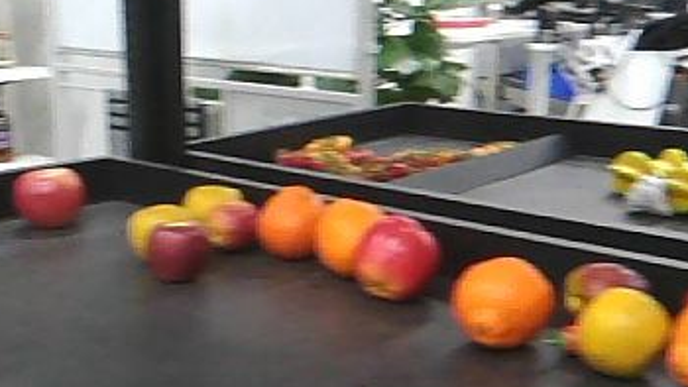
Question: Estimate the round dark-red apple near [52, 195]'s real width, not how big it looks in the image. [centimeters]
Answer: 10.0 centimeters.

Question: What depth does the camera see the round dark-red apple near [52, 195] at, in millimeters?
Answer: 1392 millimeters.

